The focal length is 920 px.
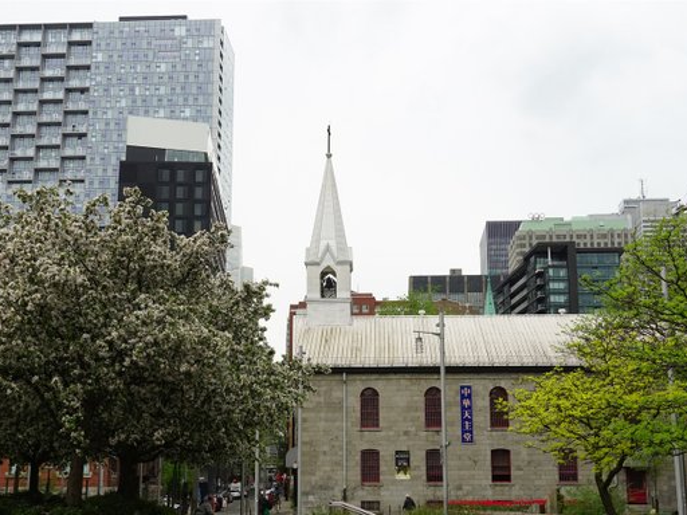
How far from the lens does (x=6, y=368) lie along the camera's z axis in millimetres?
29614

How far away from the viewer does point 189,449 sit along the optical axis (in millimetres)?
34449

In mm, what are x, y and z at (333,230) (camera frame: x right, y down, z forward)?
(-686, -1863, 62168)

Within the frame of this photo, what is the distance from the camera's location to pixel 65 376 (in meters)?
29.7

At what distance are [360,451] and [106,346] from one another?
100 ft

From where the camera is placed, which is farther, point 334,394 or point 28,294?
point 334,394

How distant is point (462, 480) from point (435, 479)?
1.63m

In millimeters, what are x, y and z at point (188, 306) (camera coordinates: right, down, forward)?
(-5195, 1643, 30592)

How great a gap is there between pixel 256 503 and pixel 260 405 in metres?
8.39

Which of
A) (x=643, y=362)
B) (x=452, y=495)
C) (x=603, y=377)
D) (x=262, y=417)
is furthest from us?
(x=452, y=495)

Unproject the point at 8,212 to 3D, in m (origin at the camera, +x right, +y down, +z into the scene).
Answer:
(-12.39, -1.66, 33.57)

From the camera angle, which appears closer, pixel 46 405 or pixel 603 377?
pixel 46 405

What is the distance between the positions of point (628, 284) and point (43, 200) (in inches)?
800

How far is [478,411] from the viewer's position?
2231 inches

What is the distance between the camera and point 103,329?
1146 inches

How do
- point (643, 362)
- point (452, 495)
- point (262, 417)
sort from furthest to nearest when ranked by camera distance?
point (452, 495) → point (262, 417) → point (643, 362)

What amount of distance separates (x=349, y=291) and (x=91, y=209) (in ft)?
105

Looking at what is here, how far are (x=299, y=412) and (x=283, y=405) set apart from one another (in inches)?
531

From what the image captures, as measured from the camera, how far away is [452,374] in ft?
188

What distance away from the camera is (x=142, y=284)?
31.8 m

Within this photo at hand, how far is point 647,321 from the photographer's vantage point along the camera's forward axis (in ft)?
97.0

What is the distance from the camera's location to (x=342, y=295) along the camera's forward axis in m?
62.0
